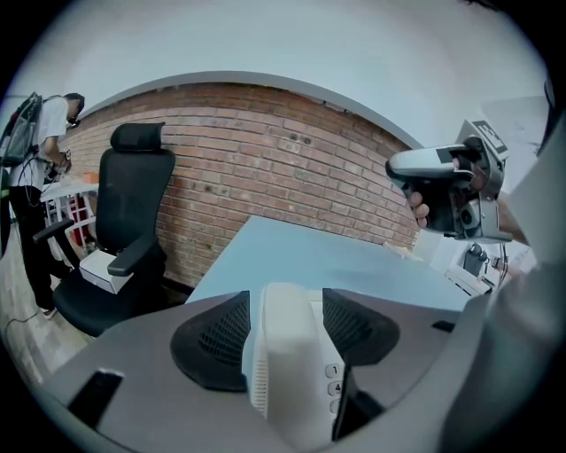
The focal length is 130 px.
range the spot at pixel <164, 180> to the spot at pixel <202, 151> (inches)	9.8
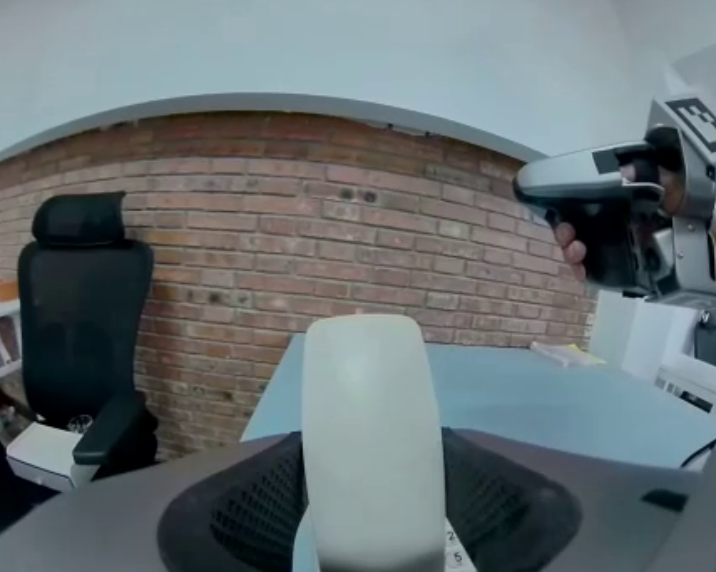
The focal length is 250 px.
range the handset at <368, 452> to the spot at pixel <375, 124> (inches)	33.6
